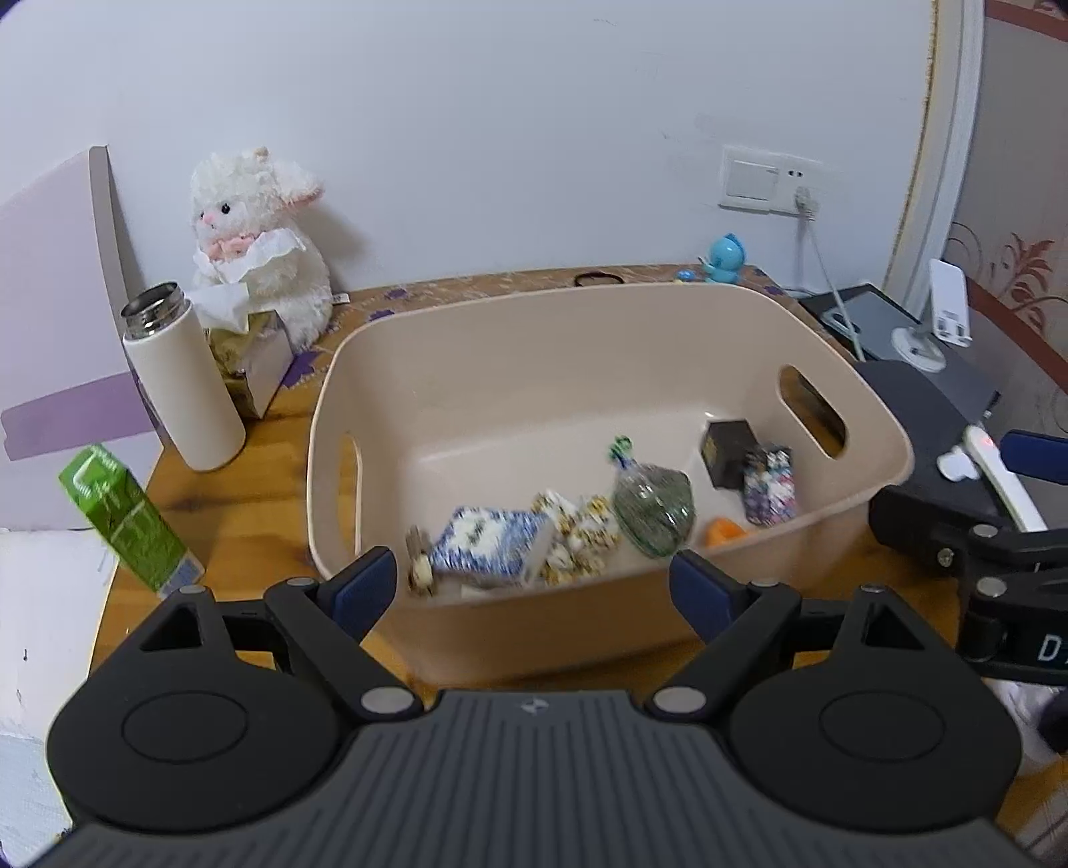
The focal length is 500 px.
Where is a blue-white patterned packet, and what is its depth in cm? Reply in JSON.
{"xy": [490, 545], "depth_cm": 27.5}
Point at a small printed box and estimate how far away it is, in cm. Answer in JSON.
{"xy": [770, 485], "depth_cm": 29.9}
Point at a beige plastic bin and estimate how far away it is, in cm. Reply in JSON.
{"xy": [861, 460], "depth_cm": 24.9}
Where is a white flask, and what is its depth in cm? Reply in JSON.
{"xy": [179, 380], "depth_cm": 30.0}
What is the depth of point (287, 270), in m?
0.432
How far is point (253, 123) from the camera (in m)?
0.409
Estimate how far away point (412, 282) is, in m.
0.592
